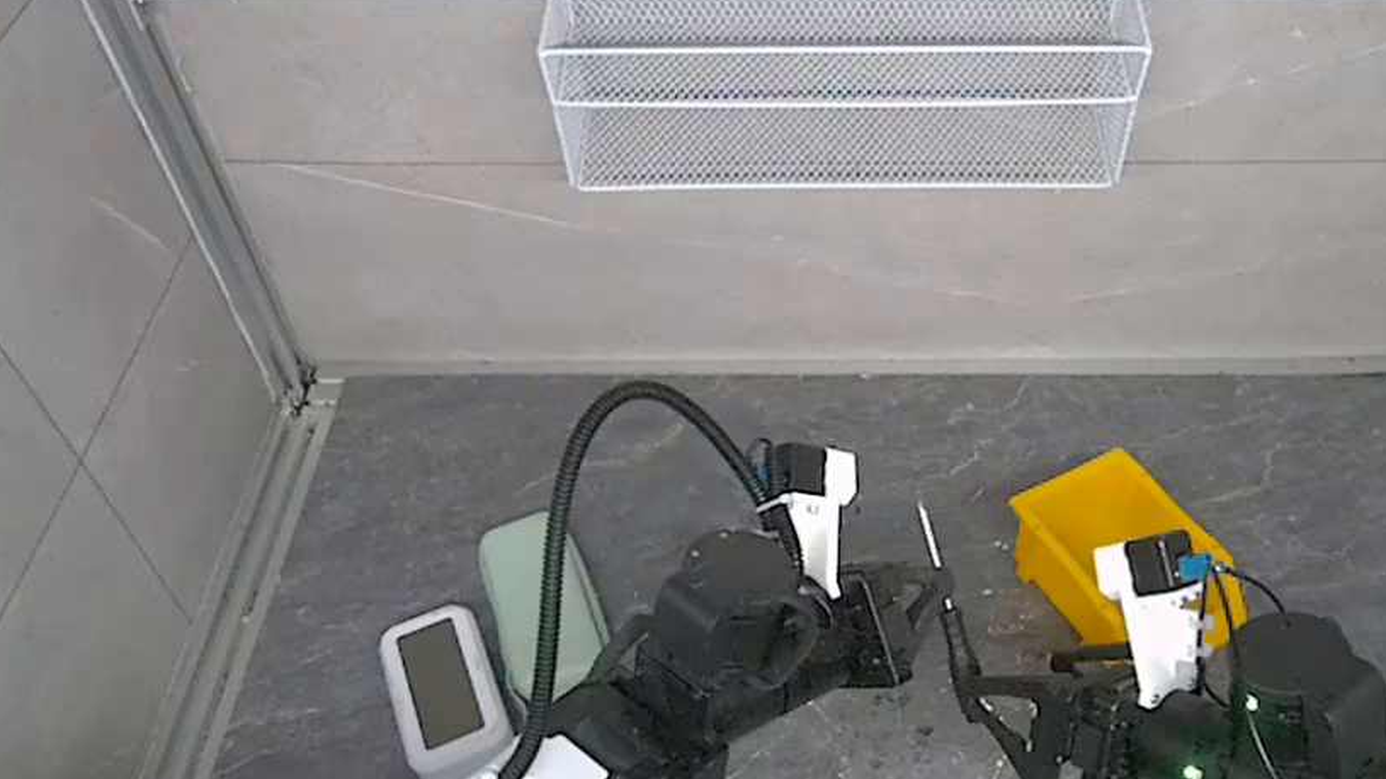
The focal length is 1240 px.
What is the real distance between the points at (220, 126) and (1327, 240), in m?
1.00
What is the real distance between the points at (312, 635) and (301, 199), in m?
0.39
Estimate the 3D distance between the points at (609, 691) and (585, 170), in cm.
49.4
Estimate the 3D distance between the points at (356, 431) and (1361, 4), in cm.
95.9
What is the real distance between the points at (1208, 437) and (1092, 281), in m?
0.19
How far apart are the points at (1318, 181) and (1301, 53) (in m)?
0.13
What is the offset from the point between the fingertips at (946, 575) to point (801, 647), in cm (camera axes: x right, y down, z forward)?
-9.0, 3.1, -10.2
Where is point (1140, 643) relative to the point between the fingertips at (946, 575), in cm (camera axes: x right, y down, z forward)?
9.6, 2.9, -10.6
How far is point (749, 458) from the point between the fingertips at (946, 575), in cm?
16.0
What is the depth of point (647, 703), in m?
0.65
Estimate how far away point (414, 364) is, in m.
1.27
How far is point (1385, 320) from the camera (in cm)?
124.8
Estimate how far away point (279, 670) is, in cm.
102.0
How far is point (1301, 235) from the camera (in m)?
1.15
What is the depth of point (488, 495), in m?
1.14
